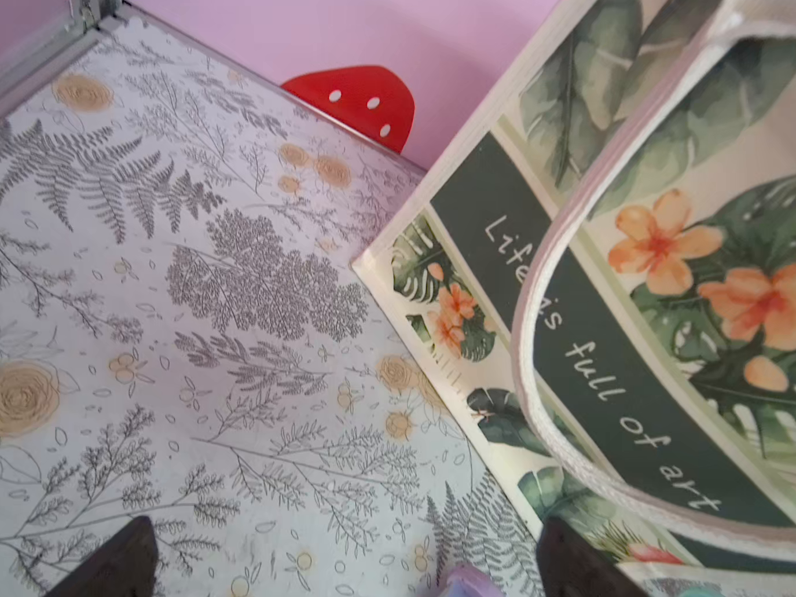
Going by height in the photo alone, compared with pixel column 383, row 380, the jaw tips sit lower.
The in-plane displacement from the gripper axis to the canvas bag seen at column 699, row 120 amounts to 0.142 metres right and 0.081 metres up.
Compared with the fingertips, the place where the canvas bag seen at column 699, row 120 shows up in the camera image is higher.
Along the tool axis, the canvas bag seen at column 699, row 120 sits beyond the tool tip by 0.112 metres.
